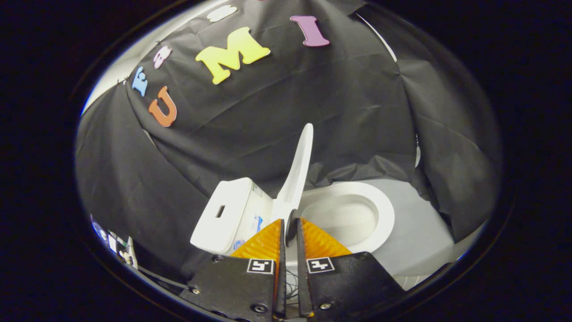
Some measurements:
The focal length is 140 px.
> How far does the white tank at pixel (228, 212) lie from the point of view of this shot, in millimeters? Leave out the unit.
443
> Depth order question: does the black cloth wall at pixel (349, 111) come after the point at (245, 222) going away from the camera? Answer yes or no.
yes
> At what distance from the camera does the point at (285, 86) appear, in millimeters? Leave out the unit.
689
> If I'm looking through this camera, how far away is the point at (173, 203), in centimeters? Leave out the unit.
95.6
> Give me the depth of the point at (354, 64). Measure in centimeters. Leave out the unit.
53.3
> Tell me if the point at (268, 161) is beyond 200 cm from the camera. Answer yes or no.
no
